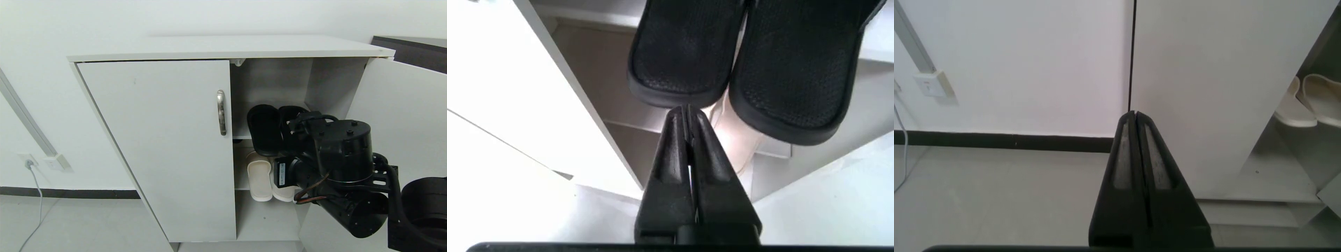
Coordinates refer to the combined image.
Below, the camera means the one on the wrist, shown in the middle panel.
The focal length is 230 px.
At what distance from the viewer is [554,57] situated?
29.3cm

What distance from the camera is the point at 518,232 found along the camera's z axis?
686mm

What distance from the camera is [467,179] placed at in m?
0.758

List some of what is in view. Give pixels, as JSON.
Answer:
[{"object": "black slippers", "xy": [684, 48]}]

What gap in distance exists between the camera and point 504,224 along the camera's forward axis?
27.32 inches
